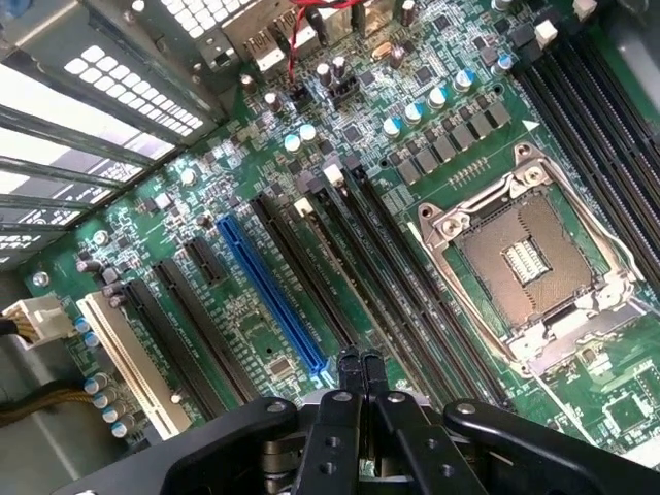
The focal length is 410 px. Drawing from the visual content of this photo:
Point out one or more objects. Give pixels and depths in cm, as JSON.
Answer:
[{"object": "empty processor socket", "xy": [521, 258], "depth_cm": 20.1}]

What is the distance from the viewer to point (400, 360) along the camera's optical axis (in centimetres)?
20.6

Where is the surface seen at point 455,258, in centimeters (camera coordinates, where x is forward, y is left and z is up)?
(20.4, -6.3, -0.3)

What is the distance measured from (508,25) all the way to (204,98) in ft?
0.499

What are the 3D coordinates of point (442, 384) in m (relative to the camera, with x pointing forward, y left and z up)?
(0.203, -0.057, -0.066)

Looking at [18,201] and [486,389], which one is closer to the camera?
[18,201]

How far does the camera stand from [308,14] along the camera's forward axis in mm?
187

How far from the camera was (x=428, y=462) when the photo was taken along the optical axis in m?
0.078

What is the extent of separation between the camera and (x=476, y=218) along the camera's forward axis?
201mm

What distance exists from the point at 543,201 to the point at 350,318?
112 mm

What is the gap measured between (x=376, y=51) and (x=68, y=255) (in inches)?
7.66

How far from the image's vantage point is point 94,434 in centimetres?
21.0

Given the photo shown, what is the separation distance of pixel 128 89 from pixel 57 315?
134mm

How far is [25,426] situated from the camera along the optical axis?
7.28 inches

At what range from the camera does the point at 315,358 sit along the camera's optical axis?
0.659ft

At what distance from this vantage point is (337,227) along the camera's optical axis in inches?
7.96

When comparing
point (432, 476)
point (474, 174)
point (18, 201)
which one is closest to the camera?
point (432, 476)

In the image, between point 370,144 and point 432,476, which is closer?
point 432,476
